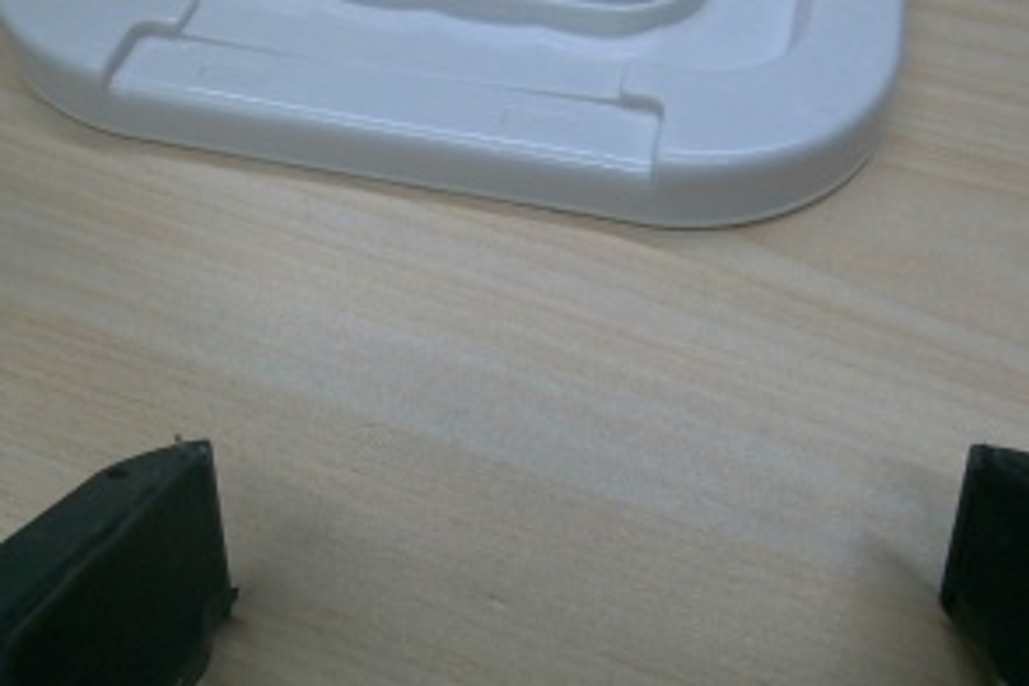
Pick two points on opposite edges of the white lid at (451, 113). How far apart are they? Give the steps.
True size: about 13.9 cm
Endpoints: (71, 113), (880, 113)
Apparent size = 880 - 71 = 809 px
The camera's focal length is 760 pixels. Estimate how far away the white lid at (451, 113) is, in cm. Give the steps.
Distance = focal length * true size / apparent size = 760 * 13.9 / 809 = 13.1 cm
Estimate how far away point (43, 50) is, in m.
0.13
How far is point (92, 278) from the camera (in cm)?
12.2
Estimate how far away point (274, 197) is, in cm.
12.9
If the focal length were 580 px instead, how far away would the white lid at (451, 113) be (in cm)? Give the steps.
Distance = focal length * true size / apparent size = 580 * 13.9 / 809 = 10.0 cm
